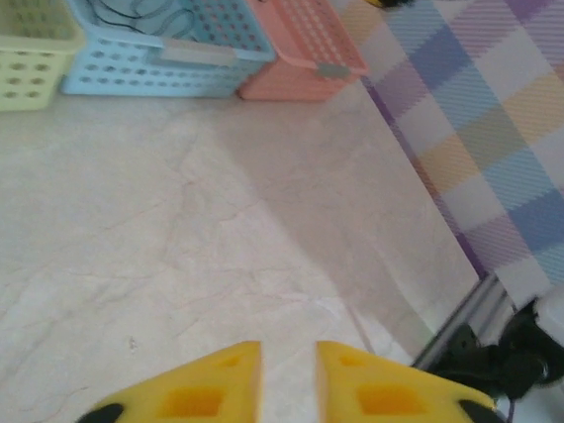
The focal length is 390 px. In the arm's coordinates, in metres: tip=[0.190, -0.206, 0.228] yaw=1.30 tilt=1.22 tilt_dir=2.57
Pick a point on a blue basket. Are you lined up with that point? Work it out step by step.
Blue basket: pixel (162, 59)
Spot straight below the gripper: below the picture
Error right in the picture: about -0.028 m
Error up in the picture: about 0.283 m
Picture right, in the arm's axes = (cos(yaw), sin(yaw)) = (cos(1.30), sin(1.30)) = (0.267, 0.964)
Picture up, in the arm's axes = (-sin(yaw), cos(yaw)) = (-0.964, 0.267)
Move = error right * picture right + error up * picture up = -0.028 * (0.267, 0.964) + 0.283 * (-0.964, 0.267) = (-0.280, 0.049) m
New position = tip + move = (0.190, -0.206) + (-0.280, 0.049) = (-0.090, -0.157) m
Length of the move = sqrt((-0.280)^2 + 0.049^2) = 0.284 m
Lined up (within 0.02 m)? 0.284 >= 0.02, so no
